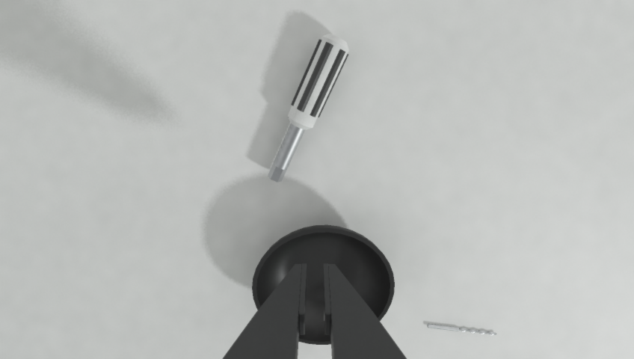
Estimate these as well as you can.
what is distance of the screwdriver at [310, 97] to the camera
(Unit: inches) Return JSON. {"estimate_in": 7.1}
Find the difference in distance from the camera, the bowl at [318, 252] versus the point at [359, 51]. (Unit: inches) Return JSON. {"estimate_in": 1.7}
Work out how far the point at [394, 206] is from the camera's viewpoint. (Unit: inches) Return JSON. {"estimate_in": 8.8}
Depth to the point at [611, 189], please. (Unit: inches) Return JSON. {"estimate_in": 8.7}
